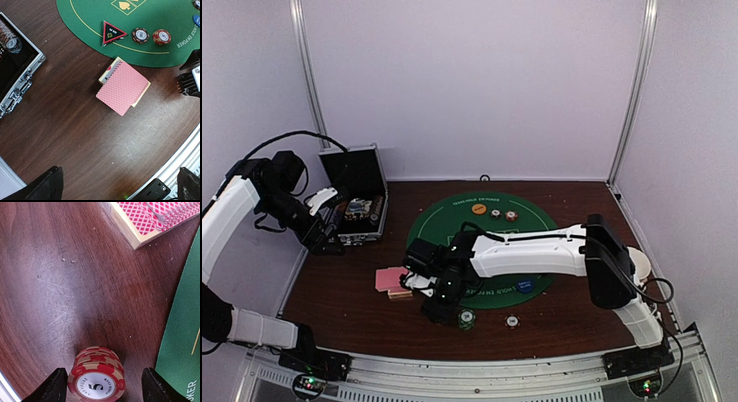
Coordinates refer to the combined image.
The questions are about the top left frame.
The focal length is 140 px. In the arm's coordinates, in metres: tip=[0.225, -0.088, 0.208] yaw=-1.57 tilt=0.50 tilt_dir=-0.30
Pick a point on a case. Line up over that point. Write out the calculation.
Case: at (23, 79)
Going straight down, the gripper lands at: (103, 133)
Error right in the image ≈ -0.165 m
Error up in the image ≈ 0.106 m
Image right, in the arm's axes = (cos(yaw), sin(yaw)) = (cos(-1.57), sin(-1.57)) = (0.001, -1.000)
Image up, in the arm's axes = (-sin(yaw), cos(yaw)) = (1.000, 0.001)
Move = error right × image right + error up × image up = -0.165 × (0.001, -1.000) + 0.106 × (1.000, 0.001) = (0.106, 0.165) m
Goal = tip + move = (0.225, -0.088) + (0.106, 0.165) = (0.331, 0.077) m
Length of the move = √(0.106² + 0.165²) = 0.196 m
Already lined up (within 0.02 m)? 0.196 ≥ 0.02, so no
